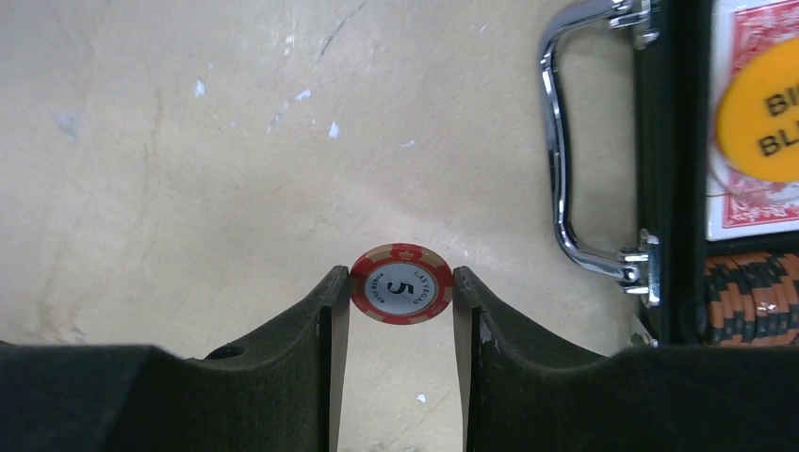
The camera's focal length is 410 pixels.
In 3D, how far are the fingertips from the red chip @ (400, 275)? About 0.4 centimeters
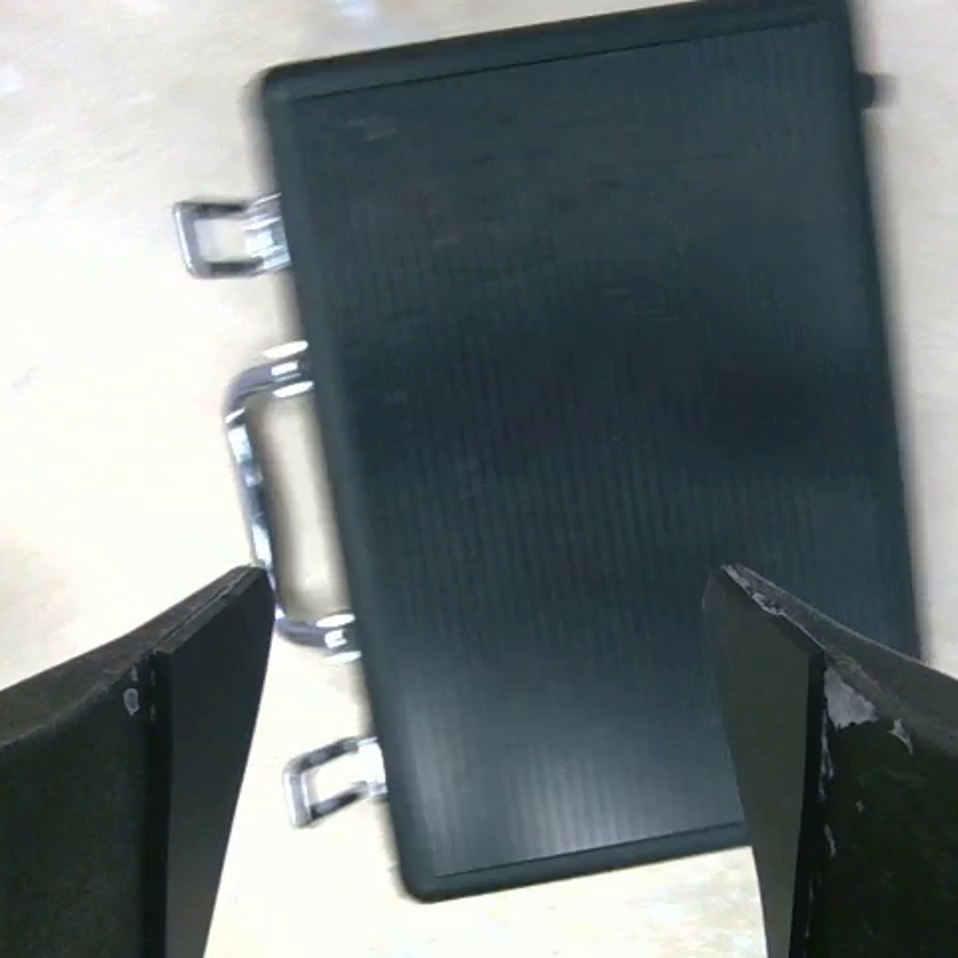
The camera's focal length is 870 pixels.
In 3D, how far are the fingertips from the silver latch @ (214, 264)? About 24.6 centimeters
